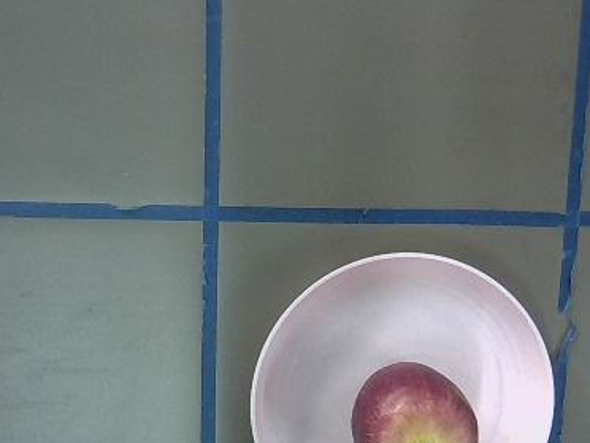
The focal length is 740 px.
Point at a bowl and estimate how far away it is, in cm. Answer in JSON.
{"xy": [381, 310], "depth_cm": 48.5}
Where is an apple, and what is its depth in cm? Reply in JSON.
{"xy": [413, 419], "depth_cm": 42.5}
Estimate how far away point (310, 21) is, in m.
0.47
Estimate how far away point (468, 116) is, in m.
0.48
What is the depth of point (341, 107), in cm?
47.3
